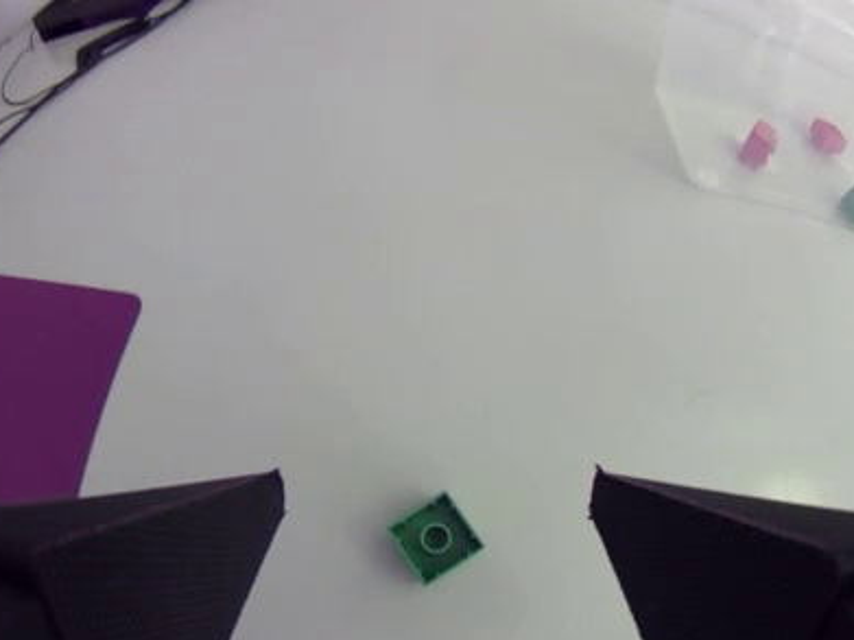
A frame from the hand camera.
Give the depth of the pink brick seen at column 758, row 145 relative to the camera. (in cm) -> In this image, the depth of the pink brick seen at column 758, row 145 is roughly 32.5 centimetres.
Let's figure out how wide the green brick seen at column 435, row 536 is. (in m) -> Width-wise, the green brick seen at column 435, row 536 comes in at 0.034 metres.
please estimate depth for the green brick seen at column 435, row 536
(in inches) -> Measured from the camera, the green brick seen at column 435, row 536 is 8.8 inches away.
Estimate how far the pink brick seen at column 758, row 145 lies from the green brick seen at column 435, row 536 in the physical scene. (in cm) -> A string stretched from the green brick seen at column 435, row 536 to the pink brick seen at column 758, row 145 would measure 39.1 centimetres.
